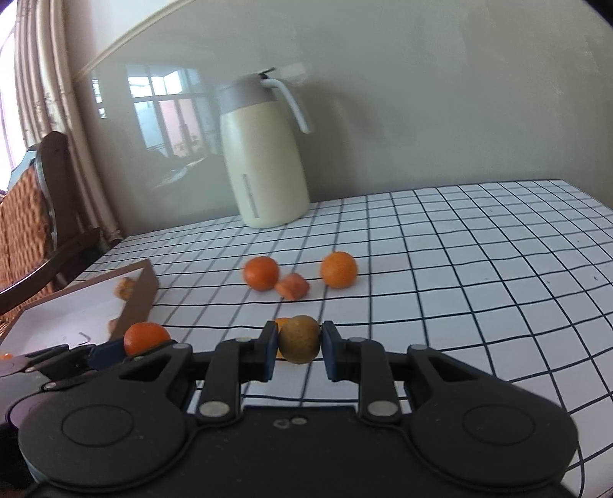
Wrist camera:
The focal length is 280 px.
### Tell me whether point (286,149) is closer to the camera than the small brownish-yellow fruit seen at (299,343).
no

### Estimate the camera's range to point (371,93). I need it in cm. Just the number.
47.0

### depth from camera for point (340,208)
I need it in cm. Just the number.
50.6

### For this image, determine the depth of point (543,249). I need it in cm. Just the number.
25.2

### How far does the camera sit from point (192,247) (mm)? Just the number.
515

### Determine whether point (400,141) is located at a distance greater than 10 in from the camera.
yes

